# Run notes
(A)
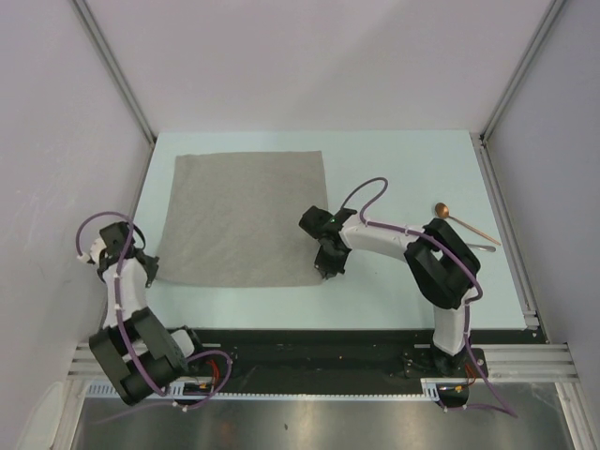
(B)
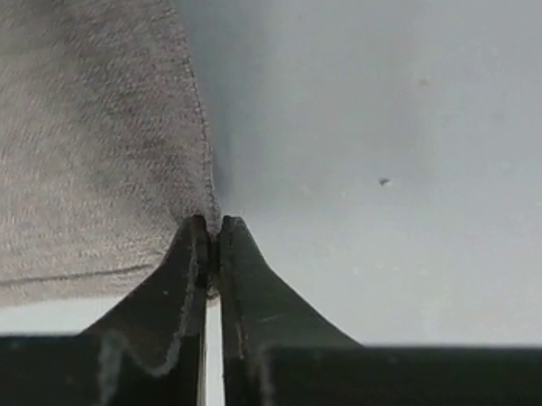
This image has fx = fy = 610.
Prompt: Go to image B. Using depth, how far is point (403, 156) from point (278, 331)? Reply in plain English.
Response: It comes to 8.0cm.

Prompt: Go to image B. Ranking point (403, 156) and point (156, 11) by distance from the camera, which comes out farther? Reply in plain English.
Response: Point (403, 156).

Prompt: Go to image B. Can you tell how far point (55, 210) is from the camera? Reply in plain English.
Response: Around 15.3cm.

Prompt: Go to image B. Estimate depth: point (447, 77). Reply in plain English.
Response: Looks like 13.7cm.

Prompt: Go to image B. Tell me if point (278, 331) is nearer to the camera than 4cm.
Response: no

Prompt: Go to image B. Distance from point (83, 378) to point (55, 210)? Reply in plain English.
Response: The distance is about 12.5cm.

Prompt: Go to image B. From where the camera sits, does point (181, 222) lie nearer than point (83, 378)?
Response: no

